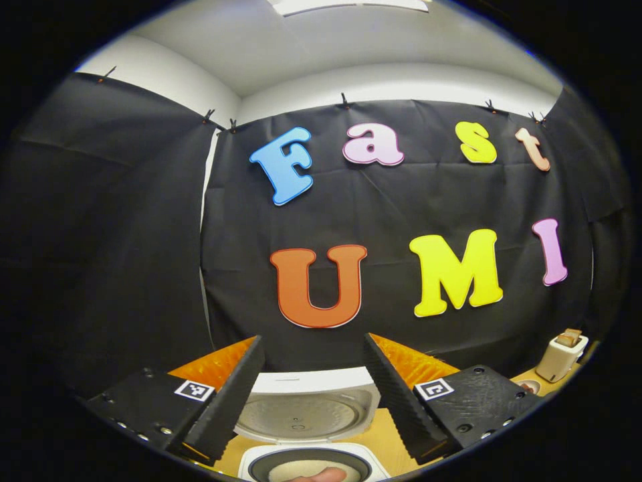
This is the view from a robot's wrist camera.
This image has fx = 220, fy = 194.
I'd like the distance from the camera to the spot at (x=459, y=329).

roughly 50.8 centimeters

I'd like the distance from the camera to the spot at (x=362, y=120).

roughly 73.0 centimeters

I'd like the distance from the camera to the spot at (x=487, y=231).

roughly 53.6 centimeters

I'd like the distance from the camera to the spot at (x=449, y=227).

roughly 58.0 centimeters

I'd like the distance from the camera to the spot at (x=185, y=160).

roughly 65.1 centimeters

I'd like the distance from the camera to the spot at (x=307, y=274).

roughly 65.0 centimeters

